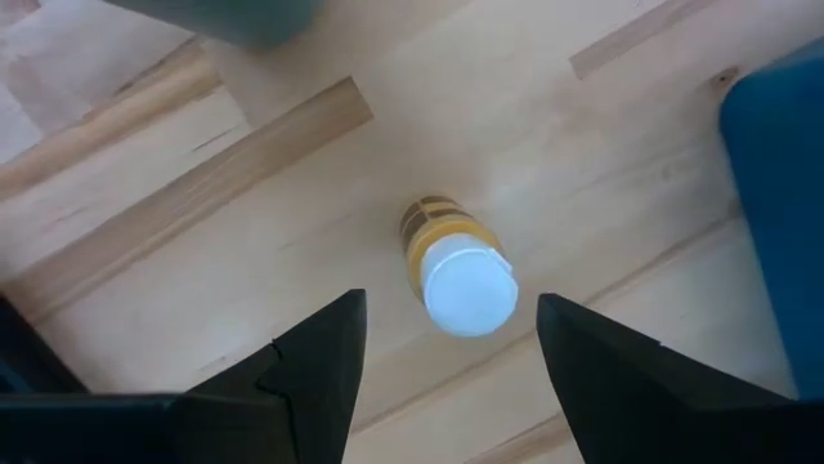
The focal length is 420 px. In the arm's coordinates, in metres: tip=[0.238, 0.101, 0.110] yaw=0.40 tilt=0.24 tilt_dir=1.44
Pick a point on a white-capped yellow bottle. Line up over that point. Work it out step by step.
White-capped yellow bottle: at (461, 279)
Spot straight below the gripper: (447, 299)
Offset right in the image ≈ 0.004 m
Offset up in the image ≈ 0.006 m
Image right, in the arm's axes = (cos(yaw), sin(yaw)) = (cos(0.40), sin(0.40)) = (0.921, 0.389)
Image up, in the arm's axes = (-sin(yaw), cos(yaw)) = (-0.389, 0.921)
Move = offset right × image right + offset up × image up = 0.004 × (0.921, 0.389) + 0.006 × (-0.389, 0.921) = (0.001, 0.007) m
New position = tip + move = (0.238, 0.101) + (0.001, 0.007) = (0.239, 0.108) m
Length of the move = √(0.001² + 0.007²) = 0.007 m
Lined up before the move (within 0.02 m)? 0.007 < 0.02, so yes
